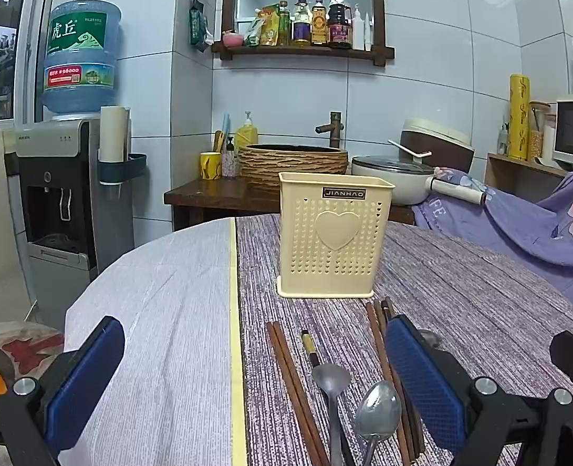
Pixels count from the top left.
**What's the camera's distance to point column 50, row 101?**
0.763 m

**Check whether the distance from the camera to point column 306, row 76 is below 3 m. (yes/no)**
yes

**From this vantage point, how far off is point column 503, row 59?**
1.115 m

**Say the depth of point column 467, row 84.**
1.190 m

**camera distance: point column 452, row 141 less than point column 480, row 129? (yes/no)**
yes

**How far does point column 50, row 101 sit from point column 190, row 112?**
0.535 m

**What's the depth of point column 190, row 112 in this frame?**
1.132 m

